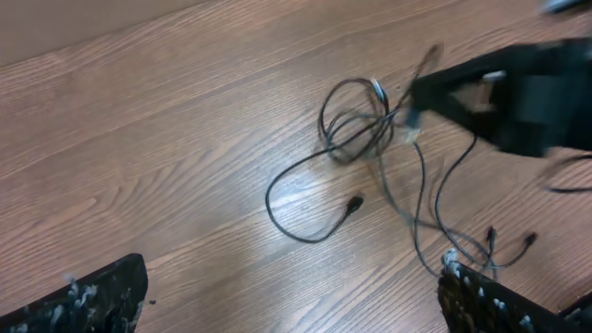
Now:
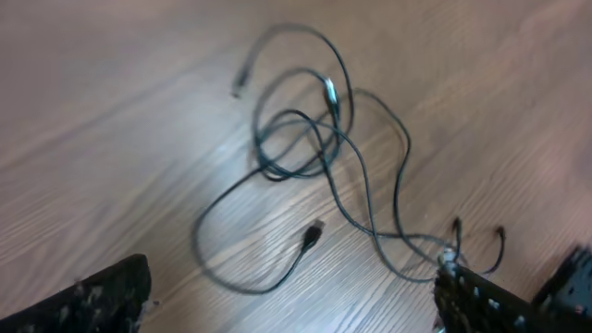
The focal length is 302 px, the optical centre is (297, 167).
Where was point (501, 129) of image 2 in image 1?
hidden
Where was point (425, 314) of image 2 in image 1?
hidden
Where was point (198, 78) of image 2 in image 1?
[285, 73]
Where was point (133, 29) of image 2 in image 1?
[248, 37]
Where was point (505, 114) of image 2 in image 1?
hidden
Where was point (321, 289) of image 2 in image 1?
[355, 245]
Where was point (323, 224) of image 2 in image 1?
[364, 195]
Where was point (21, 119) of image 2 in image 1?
[172, 86]
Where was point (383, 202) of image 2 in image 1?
[416, 188]
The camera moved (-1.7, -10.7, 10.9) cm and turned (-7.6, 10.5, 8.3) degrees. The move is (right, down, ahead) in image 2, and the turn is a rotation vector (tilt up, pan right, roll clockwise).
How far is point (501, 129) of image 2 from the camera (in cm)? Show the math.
Same point in image 1: hidden, so can't triangulate
Depth ≈ 50.1 cm
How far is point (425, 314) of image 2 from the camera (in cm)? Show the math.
Same point in image 1: hidden, so can't triangulate
Depth ≈ 42.9 cm
